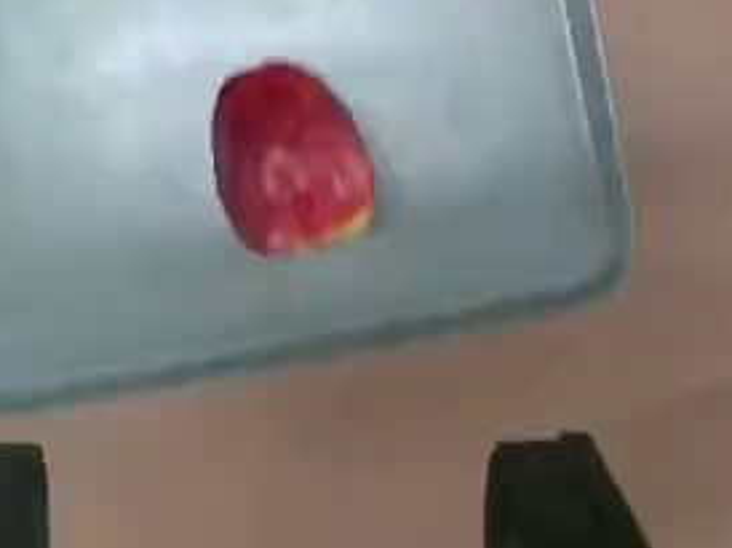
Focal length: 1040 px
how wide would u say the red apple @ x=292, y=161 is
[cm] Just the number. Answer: 6.7
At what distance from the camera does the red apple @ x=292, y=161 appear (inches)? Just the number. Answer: 17.2
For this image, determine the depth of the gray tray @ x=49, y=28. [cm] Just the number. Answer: 50.6
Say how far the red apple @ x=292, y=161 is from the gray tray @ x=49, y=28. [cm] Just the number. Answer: 15.4
